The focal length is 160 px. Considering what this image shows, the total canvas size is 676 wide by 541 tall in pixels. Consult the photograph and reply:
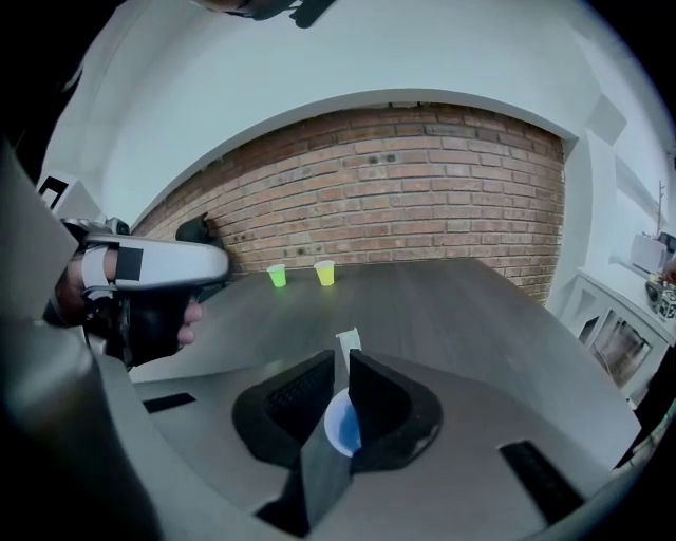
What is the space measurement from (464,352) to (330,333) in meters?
0.269

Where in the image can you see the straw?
[345, 341]

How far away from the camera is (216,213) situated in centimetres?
77.8

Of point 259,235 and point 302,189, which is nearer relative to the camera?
point 302,189

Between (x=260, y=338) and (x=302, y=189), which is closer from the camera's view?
(x=260, y=338)

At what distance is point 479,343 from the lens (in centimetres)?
22.7

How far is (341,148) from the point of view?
551 mm

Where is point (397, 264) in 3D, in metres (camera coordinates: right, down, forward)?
(0.250, -0.030, 0.644)

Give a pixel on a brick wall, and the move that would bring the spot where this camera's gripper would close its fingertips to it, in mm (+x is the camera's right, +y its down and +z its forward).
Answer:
(423, 190), offset (345, -376, 446)

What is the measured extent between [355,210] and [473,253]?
56.5 cm

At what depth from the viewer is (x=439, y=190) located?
0.537 m

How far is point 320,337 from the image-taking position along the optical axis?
1.087 feet

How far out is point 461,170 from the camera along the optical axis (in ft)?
1.590

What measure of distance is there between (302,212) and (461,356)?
0.727m

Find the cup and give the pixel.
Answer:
(340, 428)

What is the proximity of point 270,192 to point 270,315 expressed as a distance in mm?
567

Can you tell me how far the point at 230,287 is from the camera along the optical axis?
0.685m

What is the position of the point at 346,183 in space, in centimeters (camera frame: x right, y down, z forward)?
(3.7, -36.2, 60.3)

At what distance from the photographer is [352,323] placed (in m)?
0.360

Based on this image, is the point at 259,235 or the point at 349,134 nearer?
the point at 349,134
